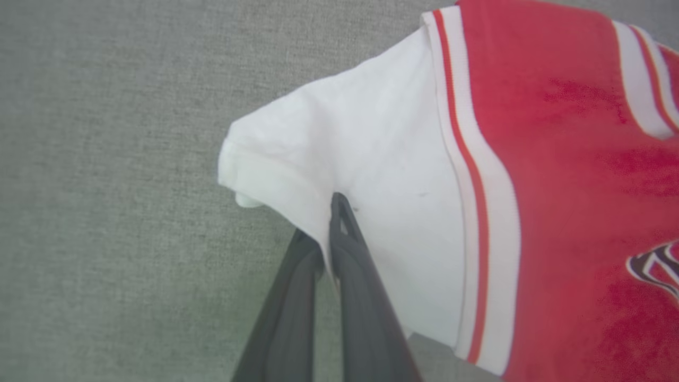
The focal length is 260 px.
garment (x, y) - (x=531, y=158)
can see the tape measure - no
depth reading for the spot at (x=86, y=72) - 4.5 inches
